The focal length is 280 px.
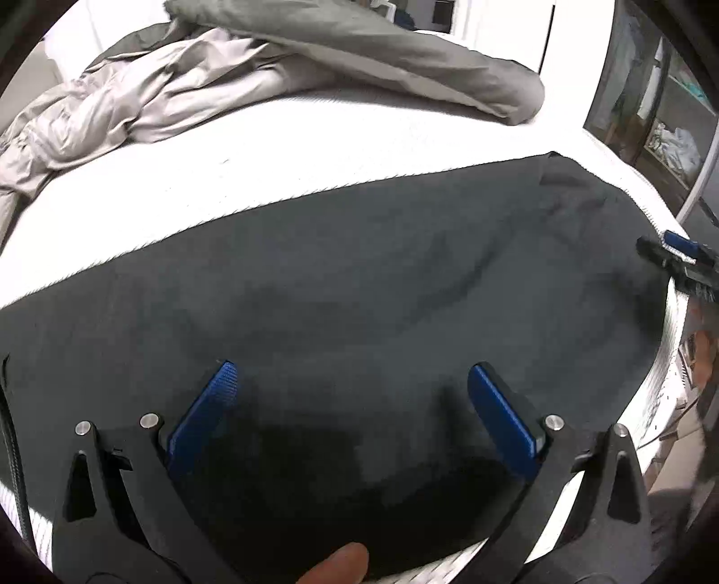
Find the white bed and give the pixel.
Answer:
(269,148)

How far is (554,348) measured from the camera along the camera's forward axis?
170 mm

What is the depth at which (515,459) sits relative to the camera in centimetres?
6.6

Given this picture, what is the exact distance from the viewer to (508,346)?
17.4 cm

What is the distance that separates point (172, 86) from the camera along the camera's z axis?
1.165ft

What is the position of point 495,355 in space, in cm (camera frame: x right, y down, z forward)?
(9.8, 4.6, 17.1)

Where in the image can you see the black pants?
(359, 279)

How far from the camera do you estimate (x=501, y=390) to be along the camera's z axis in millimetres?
90

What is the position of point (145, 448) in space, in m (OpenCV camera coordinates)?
(-0.059, 0.045, 0.051)

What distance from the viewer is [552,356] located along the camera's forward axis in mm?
167

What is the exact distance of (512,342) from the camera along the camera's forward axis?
0.576 feet

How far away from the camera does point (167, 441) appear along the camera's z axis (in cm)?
5.8
